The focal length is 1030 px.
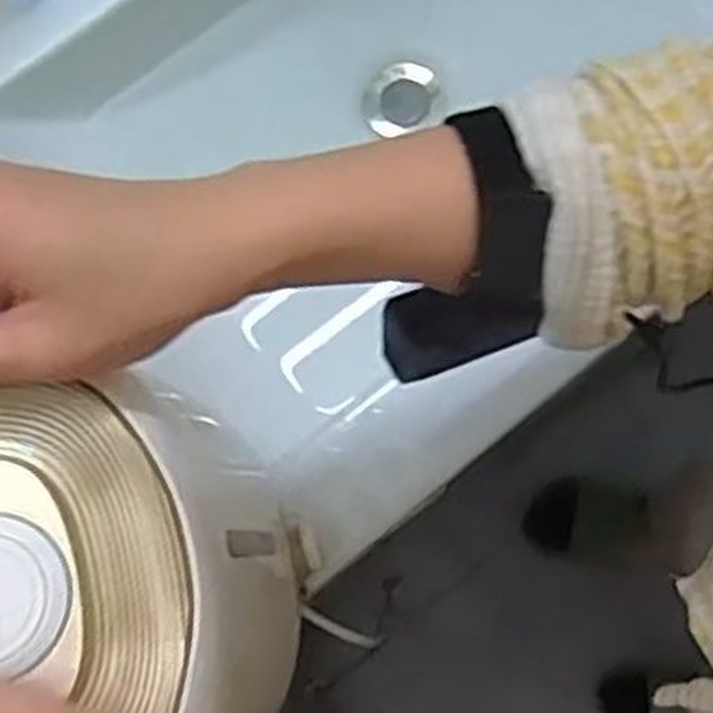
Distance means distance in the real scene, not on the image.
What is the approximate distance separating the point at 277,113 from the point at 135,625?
20.11 inches

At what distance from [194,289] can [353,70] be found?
19.24 inches

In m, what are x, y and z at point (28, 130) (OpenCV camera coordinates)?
(-0.203, -0.142, 0.653)

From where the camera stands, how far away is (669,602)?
1316 millimetres

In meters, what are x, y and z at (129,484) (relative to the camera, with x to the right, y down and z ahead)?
(-0.071, 0.040, 0.333)

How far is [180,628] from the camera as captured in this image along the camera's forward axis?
32.2cm

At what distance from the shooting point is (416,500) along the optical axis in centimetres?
55.8

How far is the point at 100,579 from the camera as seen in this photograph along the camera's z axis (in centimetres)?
32.8

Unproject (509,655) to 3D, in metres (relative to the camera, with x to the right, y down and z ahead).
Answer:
(0.199, 0.383, 1.323)

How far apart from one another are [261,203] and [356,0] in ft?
1.470

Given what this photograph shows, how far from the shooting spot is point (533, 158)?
12.80 inches

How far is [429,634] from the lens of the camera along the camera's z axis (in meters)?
1.315

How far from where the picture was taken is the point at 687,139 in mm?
320

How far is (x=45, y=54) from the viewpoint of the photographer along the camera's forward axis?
2.063 feet

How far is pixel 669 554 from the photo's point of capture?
1.341 meters

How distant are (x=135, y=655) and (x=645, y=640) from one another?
3.693 ft

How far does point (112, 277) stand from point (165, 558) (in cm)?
9.0
